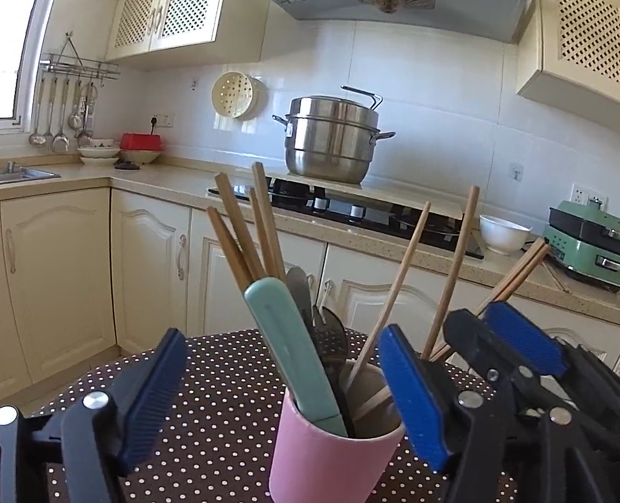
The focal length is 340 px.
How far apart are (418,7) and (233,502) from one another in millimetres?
1349

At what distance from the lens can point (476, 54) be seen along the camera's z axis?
0.994 metres

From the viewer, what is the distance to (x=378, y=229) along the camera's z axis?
82.5 centimetres

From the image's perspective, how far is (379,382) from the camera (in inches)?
8.73

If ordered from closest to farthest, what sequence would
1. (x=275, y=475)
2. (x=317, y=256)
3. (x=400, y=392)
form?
(x=400, y=392)
(x=275, y=475)
(x=317, y=256)

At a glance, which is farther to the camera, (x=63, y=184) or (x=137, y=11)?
(x=137, y=11)

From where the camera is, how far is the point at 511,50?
0.931 meters

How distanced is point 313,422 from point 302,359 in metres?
0.043

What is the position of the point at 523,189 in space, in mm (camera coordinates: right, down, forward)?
(790, -222, 1044)

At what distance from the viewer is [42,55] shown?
95.9 cm

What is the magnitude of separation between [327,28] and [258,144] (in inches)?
23.65

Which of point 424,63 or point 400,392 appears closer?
point 400,392

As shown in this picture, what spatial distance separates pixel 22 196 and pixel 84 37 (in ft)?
3.310

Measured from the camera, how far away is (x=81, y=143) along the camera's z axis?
1313 millimetres

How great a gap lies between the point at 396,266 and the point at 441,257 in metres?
0.102

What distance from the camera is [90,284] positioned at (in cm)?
103.6

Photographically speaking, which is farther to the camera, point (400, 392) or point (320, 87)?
point (320, 87)

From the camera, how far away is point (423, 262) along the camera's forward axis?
69.3 cm

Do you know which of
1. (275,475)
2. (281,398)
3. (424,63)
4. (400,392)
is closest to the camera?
(400,392)

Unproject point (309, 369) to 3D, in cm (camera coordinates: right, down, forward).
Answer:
(0.0, 6.5, 17.9)

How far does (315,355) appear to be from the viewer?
7.09 inches

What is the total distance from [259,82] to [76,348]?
135.0 centimetres

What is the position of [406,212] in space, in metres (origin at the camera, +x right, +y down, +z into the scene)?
(0.289, -0.115, 0.979)
